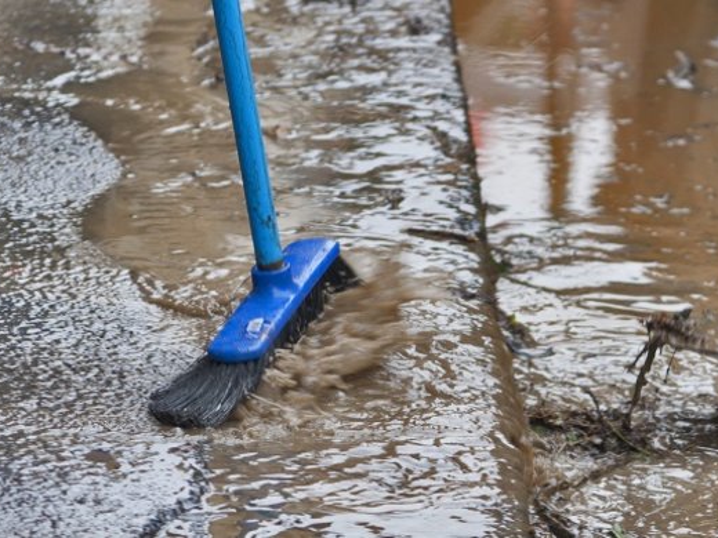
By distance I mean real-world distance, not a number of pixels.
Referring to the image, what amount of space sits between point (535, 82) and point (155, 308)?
4.09m

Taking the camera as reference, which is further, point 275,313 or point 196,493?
point 275,313

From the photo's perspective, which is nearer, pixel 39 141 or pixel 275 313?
pixel 275 313

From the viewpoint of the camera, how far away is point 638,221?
650 centimetres

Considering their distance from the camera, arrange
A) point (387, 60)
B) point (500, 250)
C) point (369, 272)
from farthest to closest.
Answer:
point (387, 60) → point (500, 250) → point (369, 272)

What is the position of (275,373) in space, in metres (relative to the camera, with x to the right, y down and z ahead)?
(-0.14, 0.18, 4.11)

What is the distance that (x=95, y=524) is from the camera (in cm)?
333

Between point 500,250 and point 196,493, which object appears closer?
point 196,493

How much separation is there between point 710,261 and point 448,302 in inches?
58.0

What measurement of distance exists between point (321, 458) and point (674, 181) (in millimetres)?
3488

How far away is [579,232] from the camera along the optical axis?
251 inches

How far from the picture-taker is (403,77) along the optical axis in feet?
24.1

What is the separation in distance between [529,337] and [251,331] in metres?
1.33

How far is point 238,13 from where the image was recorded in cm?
437

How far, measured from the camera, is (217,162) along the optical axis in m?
6.10

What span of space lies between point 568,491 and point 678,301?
1.61 meters

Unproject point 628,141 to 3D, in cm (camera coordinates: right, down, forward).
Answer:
(85, -40, 757)

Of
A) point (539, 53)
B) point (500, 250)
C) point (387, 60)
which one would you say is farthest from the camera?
point (539, 53)

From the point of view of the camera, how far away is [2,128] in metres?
6.53

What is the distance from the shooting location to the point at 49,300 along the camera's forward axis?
15.4 feet

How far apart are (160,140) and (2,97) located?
0.79m

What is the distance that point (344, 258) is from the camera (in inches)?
197

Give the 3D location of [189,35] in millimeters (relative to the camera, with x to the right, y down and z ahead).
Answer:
(-570, -788, 8154)
